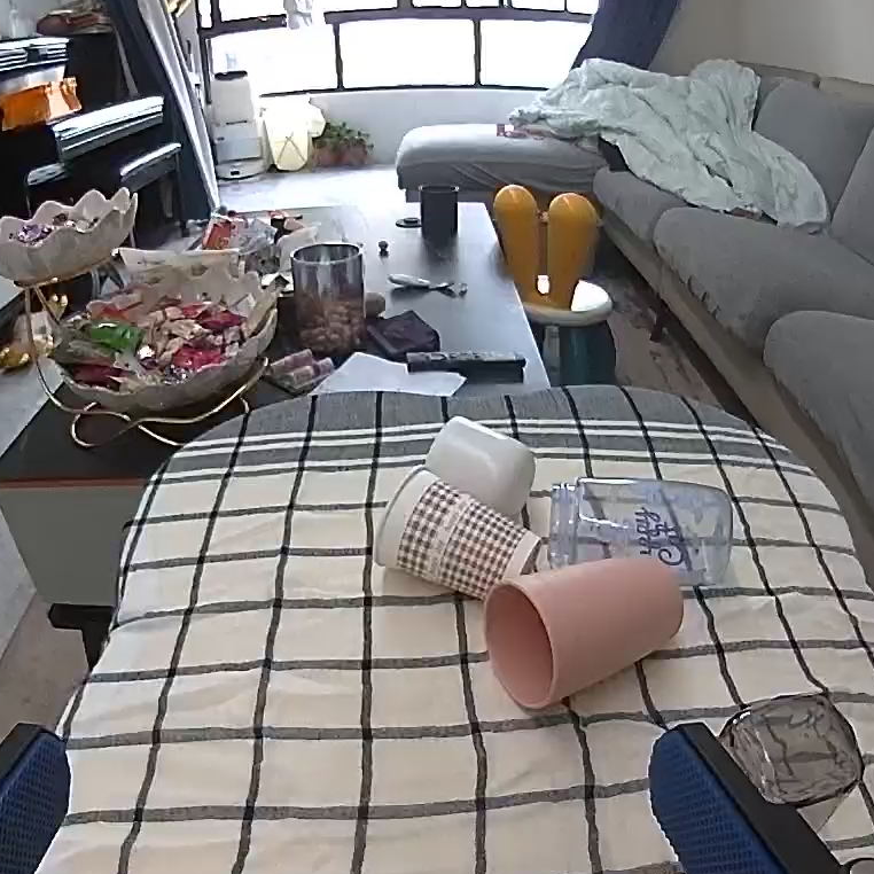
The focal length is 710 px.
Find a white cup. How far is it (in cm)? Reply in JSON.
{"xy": [477, 459], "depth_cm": 48.3}
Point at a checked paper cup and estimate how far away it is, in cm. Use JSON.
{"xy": [458, 536], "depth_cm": 42.7}
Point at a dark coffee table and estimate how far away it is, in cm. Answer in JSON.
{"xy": [498, 319], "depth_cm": 103.3}
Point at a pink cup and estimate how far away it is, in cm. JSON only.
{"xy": [583, 627], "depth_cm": 35.2}
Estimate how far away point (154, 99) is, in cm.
269.4
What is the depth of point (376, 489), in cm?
55.4
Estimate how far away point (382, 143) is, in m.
4.23
